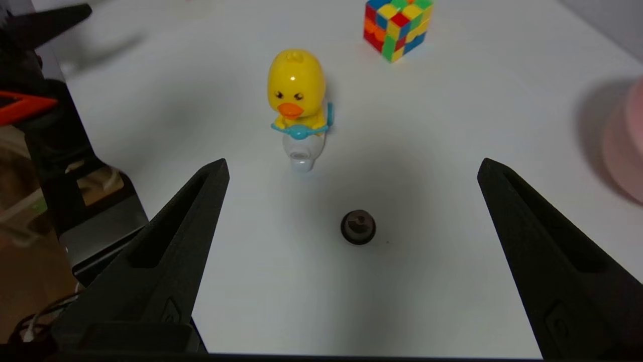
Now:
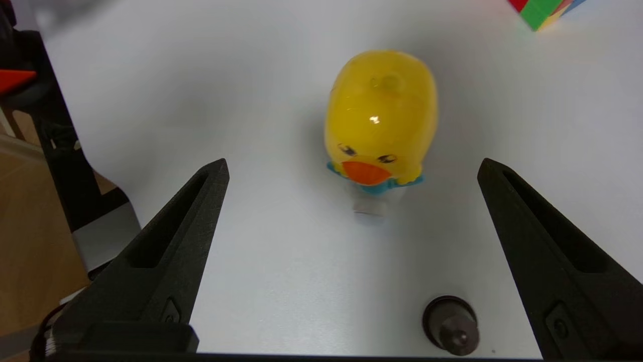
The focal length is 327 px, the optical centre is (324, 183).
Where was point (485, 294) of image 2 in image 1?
[379, 208]
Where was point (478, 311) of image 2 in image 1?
[376, 219]
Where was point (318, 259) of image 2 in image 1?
[270, 199]
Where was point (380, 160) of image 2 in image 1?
[295, 97]
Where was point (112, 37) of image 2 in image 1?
[120, 76]
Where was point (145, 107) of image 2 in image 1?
[144, 117]
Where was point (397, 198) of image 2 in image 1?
[319, 157]
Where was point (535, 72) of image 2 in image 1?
[394, 84]
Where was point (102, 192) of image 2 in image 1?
[89, 202]
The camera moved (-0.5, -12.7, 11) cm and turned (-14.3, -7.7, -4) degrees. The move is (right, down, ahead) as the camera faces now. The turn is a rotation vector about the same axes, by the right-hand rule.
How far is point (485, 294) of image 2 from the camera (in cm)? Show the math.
Same point in image 1: (379, 208)
Lens distortion: small
Without the rotation = (379, 208) rotated by (14.3, 7.7, 4) degrees = (428, 131)
Disparity in y = 131 − 294 = -163 px
Pixels from centre = 131 − 183 = -52 px
Depth = (focal length × move down − pixels from centre × move ahead) / disparity = (327 × (-12.7) − (-52) × 11) / (-163) = (-4152.9 − (-572)) / (-163) = -3580.9 / (-163) = 22.0 cm
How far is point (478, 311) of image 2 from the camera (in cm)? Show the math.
Same point in image 1: (376, 219)
Lens distortion: small
Without the rotation = (376, 219) rotated by (14.3, 7.7, 4) degrees = (423, 142)
Disparity in y = 142 − 311 = -169 px
Pixels from centre = 142 − 183 = -41 px
Depth = (focal length × move down − pixels from centre × move ahead) / disparity = (327 × (-12.7) − (-41) × 11) / (-169) = (-4152.9 − (-451)) / (-169) = -3701.9 / (-169) = 21.9 cm
